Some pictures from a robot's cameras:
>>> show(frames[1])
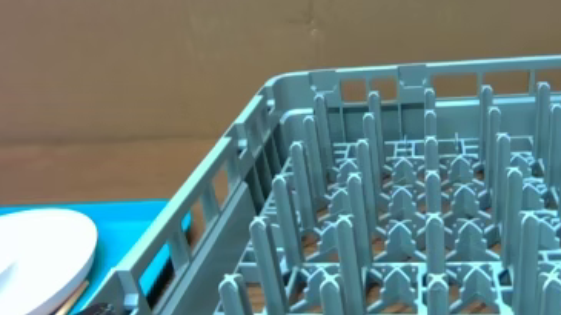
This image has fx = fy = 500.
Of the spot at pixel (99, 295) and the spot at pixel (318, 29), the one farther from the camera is the spot at pixel (318, 29).
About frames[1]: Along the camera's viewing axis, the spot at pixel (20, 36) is 0.701 meters out.
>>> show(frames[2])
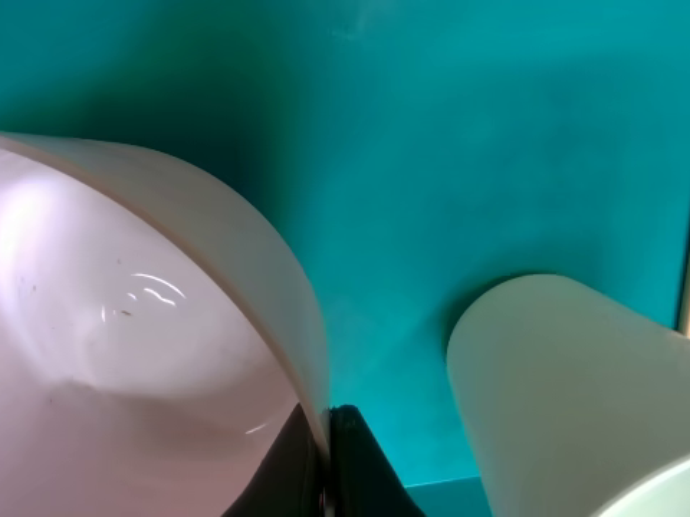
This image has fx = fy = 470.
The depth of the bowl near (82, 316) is 0.132 meters.
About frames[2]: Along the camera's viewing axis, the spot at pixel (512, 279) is 0.160 meters out.
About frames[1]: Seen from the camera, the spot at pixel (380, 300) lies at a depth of 0.337 meters.
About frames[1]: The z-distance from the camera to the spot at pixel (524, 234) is 0.266 meters.
